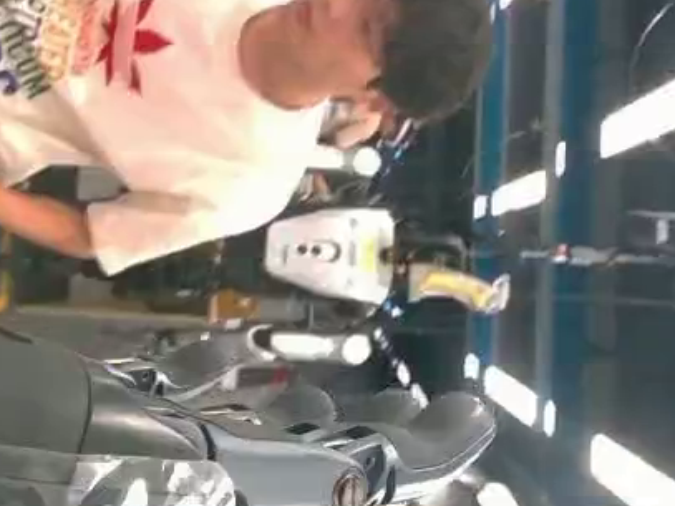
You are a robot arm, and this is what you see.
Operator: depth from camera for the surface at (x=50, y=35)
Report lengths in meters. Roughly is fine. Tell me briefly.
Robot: About 0.92 metres.
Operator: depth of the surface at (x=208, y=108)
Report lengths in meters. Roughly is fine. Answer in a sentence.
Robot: I'd estimate 0.93 metres.
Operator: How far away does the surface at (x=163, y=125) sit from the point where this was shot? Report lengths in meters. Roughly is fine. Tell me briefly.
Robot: Looks like 0.94 metres.
